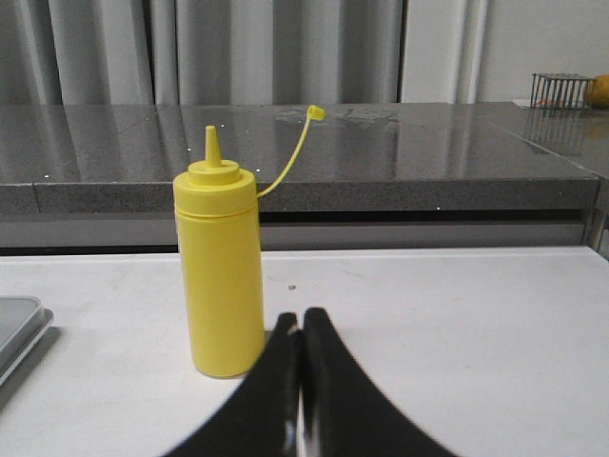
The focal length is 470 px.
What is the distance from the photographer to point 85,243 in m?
0.600

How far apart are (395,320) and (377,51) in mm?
833

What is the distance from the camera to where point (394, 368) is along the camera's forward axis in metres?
0.395

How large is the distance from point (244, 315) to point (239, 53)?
902 mm

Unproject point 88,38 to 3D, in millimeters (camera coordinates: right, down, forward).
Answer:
(-498, -418, 1104)

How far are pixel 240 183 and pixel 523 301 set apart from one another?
330 mm

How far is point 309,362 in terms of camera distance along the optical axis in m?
0.088

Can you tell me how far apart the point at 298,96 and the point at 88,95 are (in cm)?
51.0

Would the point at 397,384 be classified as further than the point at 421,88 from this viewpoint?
No

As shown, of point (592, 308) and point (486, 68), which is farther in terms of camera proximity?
point (486, 68)

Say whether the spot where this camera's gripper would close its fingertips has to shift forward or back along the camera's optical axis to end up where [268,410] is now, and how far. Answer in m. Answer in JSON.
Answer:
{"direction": "back", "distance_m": 0.045}

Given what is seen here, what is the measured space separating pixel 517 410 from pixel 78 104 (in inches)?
44.55

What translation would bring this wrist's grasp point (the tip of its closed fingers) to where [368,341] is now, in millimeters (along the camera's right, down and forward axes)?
(59, 81, 314)

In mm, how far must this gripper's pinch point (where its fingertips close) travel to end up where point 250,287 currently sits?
260

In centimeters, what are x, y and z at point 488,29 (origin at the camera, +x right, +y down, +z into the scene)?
(43.1, -43.2, 108.8)

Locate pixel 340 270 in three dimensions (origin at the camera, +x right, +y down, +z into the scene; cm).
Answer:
(4.6, 6.3, 55.2)

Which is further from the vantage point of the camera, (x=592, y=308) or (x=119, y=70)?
(x=119, y=70)

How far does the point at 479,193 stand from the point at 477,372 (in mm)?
246

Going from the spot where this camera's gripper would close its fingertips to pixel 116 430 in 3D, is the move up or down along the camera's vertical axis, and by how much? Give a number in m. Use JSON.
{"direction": "down", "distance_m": 0.121}

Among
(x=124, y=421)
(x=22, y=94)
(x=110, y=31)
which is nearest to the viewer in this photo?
(x=124, y=421)

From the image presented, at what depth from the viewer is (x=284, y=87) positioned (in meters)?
1.156

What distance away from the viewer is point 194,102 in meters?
1.135

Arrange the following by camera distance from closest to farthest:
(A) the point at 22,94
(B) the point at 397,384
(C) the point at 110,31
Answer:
(B) the point at 397,384 < (C) the point at 110,31 < (A) the point at 22,94

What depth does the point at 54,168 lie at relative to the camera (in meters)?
0.620

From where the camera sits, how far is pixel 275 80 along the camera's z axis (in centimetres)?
112.9

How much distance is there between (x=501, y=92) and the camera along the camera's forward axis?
1.141m

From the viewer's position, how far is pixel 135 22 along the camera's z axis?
1064mm
